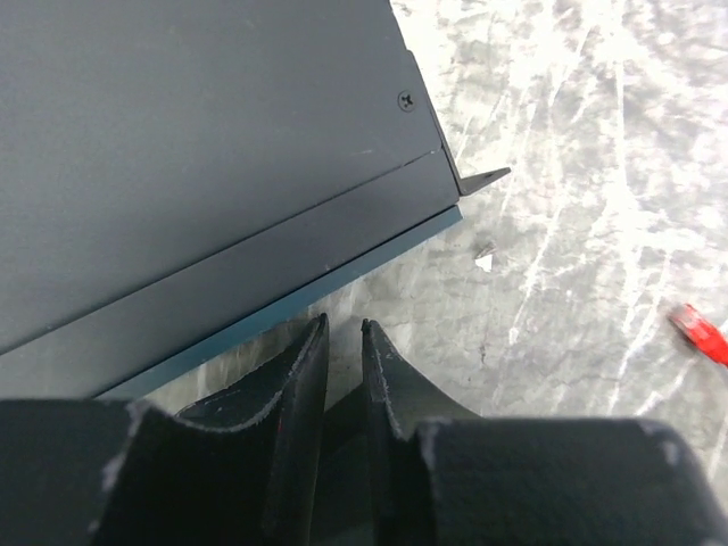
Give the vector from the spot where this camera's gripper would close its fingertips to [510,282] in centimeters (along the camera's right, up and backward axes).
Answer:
(6.8, 1.5, -3.9)

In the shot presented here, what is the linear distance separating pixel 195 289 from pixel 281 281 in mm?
19

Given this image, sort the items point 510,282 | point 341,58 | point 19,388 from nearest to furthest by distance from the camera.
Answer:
point 19,388, point 341,58, point 510,282

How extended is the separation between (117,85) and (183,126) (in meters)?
0.014

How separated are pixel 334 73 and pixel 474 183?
51 millimetres

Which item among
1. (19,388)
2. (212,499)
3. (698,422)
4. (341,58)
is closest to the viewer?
(212,499)

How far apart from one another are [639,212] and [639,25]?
9.0cm

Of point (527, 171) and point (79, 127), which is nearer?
point (79, 127)

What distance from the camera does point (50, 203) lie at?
3.30 inches

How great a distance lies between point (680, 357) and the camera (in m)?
0.242

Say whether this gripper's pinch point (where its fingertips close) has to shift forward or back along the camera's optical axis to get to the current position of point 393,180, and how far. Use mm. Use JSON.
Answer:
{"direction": "back", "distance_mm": 36}

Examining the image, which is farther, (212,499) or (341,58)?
(341,58)

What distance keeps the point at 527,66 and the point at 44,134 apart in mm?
176

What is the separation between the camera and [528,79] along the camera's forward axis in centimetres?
18.6

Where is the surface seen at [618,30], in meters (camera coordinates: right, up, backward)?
(0.120, 0.116, -0.207)

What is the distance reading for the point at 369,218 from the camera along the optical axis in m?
0.111

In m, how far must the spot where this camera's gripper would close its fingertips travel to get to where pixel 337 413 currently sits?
0.031

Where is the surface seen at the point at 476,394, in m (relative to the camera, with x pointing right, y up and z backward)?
(0.047, -0.049, -0.184)

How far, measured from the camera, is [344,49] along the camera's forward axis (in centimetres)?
10.6

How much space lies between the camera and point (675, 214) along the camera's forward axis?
23.3 centimetres

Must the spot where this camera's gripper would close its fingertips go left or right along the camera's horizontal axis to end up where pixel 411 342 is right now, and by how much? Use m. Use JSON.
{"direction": "right", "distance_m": 0.024}

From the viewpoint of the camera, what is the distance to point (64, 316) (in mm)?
86

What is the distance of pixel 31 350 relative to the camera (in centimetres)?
8.4

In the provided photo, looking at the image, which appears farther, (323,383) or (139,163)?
(323,383)

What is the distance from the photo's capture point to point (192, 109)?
0.093m

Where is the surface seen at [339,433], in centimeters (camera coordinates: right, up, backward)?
(-0.8, -5.4, -15.3)

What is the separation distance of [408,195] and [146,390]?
0.077 metres
